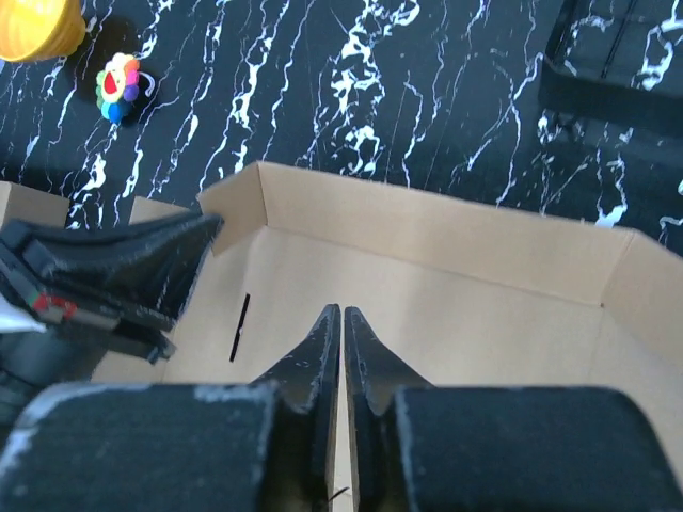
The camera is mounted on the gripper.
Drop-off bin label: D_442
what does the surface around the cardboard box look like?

It's a black surface with a white marble-like vein pattern.

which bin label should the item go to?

It should go to the bin labeled D_442.

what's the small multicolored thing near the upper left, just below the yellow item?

rainbow flower charm with a face

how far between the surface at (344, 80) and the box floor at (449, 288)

Roughly 7.9 in.

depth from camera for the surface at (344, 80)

Roughly 14.2 in.

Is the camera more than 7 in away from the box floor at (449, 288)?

Yes.

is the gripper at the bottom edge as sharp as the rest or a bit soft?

The gripper at the bottom edge looks a bit soft and blurry.

